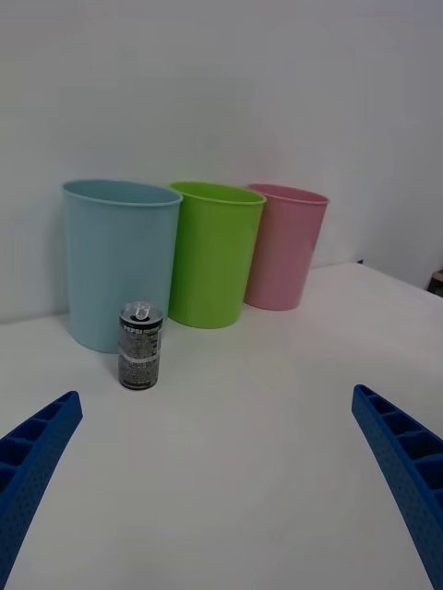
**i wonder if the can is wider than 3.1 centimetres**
yes

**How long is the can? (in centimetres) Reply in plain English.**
The physical length of the can comes to roughly 11 centimetres.

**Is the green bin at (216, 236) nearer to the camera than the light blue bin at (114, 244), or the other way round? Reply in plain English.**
Between the green bin at (216, 236) and the light blue bin at (114, 244), the nearer to the camera turns out to be the light blue bin.

